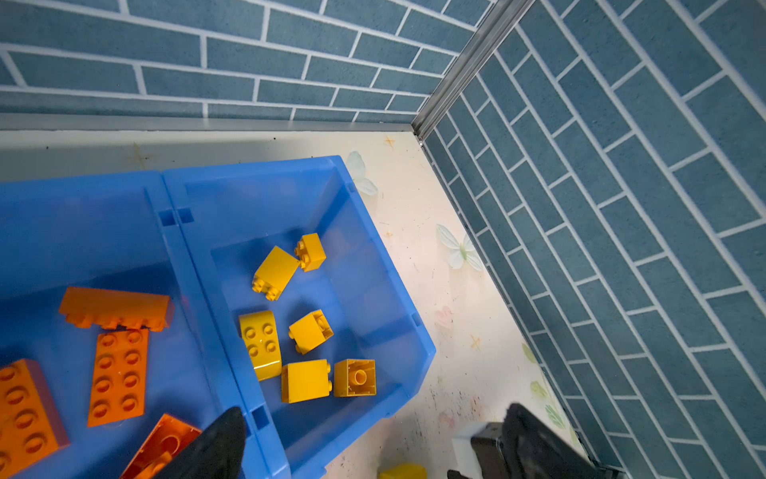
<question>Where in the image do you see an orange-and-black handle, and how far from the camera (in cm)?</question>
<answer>Not in this picture.</answer>
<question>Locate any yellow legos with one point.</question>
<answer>(x=306, y=331)</answer>
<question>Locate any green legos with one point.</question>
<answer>Not in this picture.</answer>
